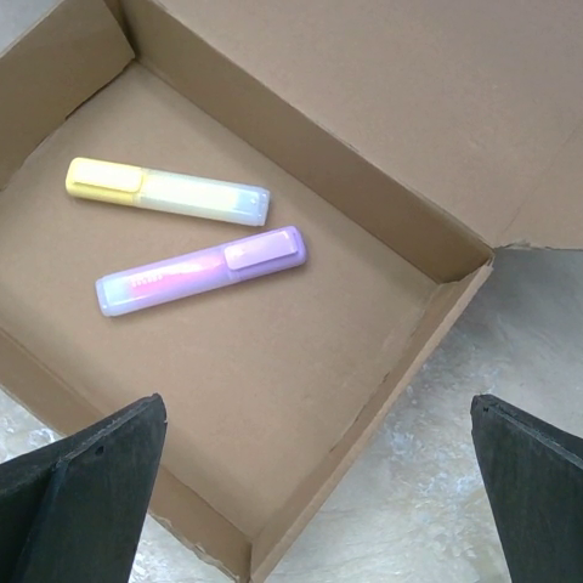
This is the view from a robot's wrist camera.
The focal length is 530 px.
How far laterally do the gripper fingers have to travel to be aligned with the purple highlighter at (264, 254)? 3.2 centimeters to the left.
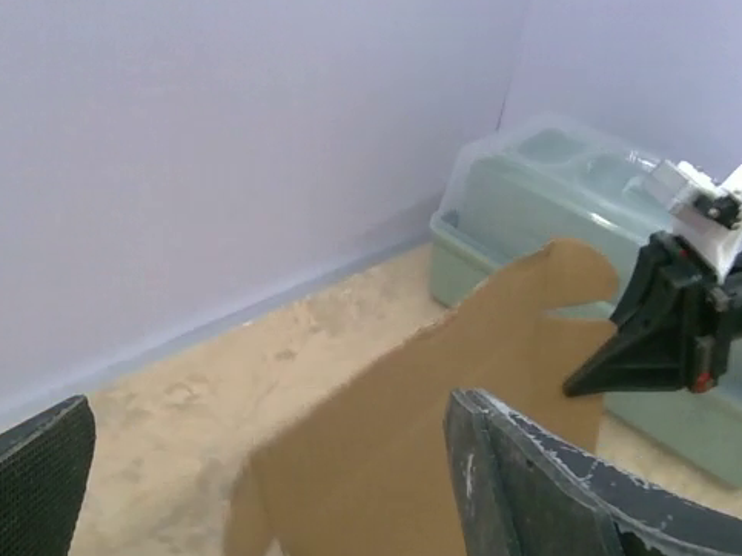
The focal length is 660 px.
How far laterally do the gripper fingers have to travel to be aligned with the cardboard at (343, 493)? 2.4 centimeters to the right.
